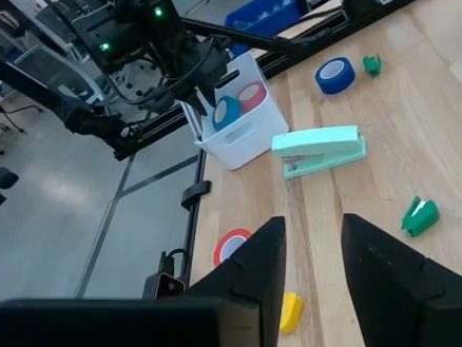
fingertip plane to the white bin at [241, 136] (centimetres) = 40.3
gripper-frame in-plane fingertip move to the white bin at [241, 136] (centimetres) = left by 6.9, then down by 7.8
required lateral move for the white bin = left
